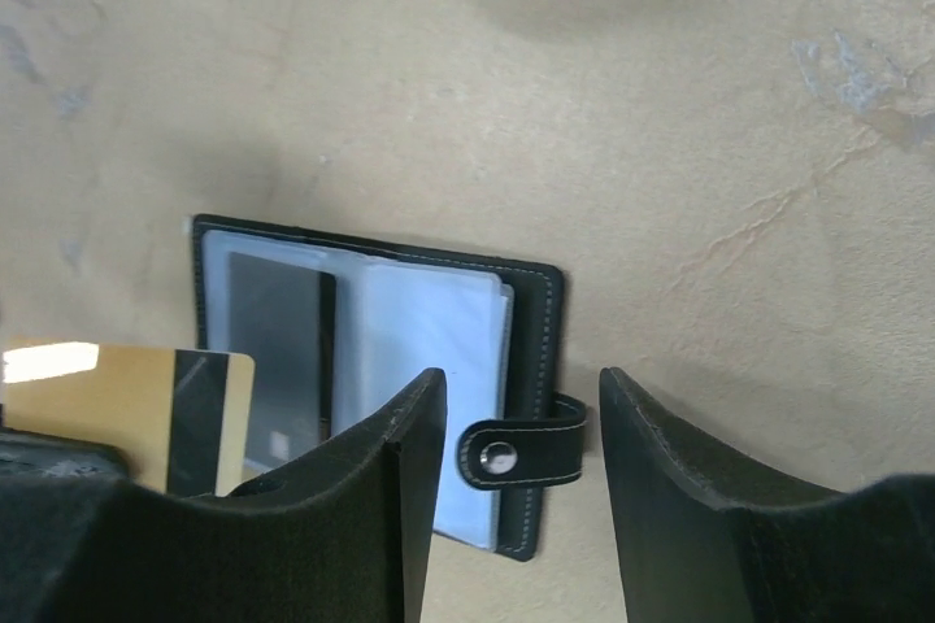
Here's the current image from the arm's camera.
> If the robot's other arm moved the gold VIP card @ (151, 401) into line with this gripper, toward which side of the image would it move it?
Right
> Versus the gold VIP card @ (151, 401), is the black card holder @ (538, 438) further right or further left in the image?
Right
